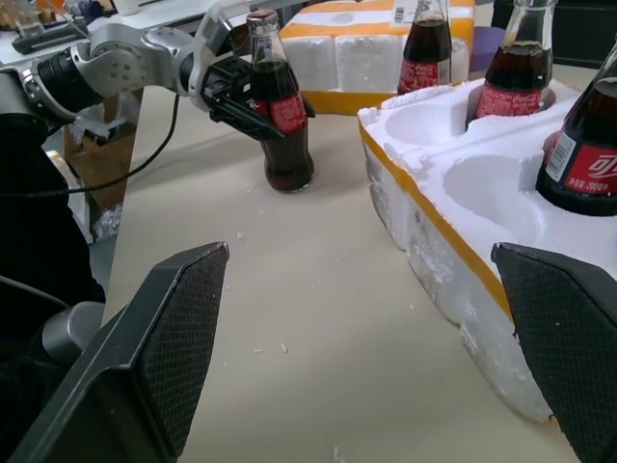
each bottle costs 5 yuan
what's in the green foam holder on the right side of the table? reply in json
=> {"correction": "the foam holder is white, not green", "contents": "glass bottles of dark liquid with red labels"}
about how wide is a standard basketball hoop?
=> a standard basketball hoop is about 46 cm (18 inches) across on the inside.
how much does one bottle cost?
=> one bottle costs 5 yuan.
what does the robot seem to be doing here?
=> it seems to be moving bottles between the table and a foam holder.
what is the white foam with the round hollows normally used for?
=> it's normally used to hold and cushion items so they don't get knocked about or broken.
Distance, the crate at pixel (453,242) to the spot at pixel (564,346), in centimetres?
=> 15.7 cm
